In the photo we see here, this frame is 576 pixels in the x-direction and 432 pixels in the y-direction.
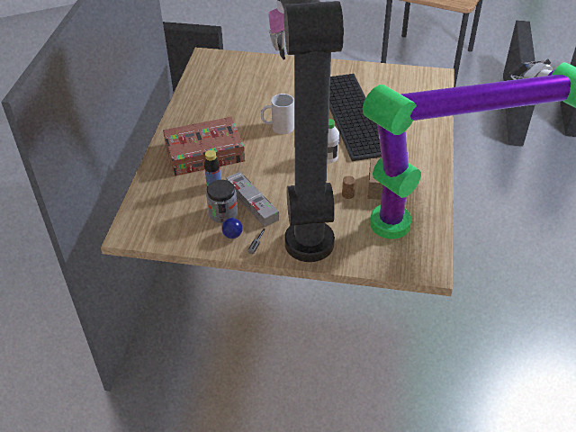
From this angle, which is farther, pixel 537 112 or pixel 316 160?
pixel 537 112

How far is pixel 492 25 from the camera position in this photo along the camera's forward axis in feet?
13.580

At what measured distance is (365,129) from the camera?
2.257 meters

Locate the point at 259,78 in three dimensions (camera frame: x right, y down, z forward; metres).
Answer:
(-0.098, -0.475, 2.486)

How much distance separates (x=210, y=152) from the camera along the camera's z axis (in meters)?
2.013

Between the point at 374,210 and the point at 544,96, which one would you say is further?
the point at 374,210

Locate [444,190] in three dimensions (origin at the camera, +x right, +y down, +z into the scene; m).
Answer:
(0.453, -0.074, 2.080)

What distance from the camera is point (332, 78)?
2.452 metres

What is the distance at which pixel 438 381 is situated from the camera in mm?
2490

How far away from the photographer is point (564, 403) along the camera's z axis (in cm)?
242.4

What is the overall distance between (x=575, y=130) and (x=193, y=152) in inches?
82.24

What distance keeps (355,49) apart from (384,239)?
7.406 feet

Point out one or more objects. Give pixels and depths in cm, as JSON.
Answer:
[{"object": "cylinder", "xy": [348, 187], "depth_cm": 202.7}, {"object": "keyboard", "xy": [353, 119], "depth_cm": 229.2}]

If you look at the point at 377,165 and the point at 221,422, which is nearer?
the point at 377,165

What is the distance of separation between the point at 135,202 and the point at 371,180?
0.675 m

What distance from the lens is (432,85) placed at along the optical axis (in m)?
2.445

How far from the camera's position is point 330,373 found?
8.249 ft

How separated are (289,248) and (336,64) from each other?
91.9 centimetres
